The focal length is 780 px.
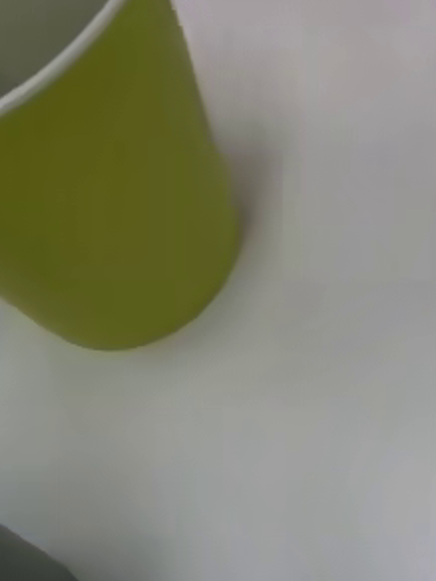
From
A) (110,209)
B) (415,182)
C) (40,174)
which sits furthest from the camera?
(415,182)

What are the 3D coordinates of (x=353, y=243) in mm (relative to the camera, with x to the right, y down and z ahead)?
(85, -29, 485)

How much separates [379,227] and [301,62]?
163 millimetres

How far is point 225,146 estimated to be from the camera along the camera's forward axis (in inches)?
21.92

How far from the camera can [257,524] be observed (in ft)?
1.37

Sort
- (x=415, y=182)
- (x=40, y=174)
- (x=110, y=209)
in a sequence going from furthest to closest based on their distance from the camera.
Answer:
(x=415, y=182) > (x=110, y=209) > (x=40, y=174)

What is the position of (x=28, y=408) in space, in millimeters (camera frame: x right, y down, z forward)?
(-118, 74, 500)

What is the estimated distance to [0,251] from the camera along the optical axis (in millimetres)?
383

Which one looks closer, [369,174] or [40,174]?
[40,174]

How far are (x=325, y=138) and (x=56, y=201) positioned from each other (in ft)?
0.78

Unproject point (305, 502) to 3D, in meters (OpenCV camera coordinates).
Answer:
(0.047, 0.113, 0.415)

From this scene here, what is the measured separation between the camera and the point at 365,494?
16.04 inches

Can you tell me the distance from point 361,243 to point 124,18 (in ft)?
0.73

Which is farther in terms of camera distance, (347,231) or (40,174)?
(347,231)

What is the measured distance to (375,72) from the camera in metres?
0.55

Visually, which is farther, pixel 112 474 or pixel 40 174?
pixel 112 474

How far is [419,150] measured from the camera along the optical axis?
504mm

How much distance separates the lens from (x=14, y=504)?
469 mm

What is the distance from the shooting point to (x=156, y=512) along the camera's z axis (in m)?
0.44

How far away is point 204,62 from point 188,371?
0.854 ft

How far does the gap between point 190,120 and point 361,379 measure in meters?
0.17

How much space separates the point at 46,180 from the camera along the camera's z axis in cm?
34.4

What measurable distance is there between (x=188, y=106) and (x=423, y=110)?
7.64 inches
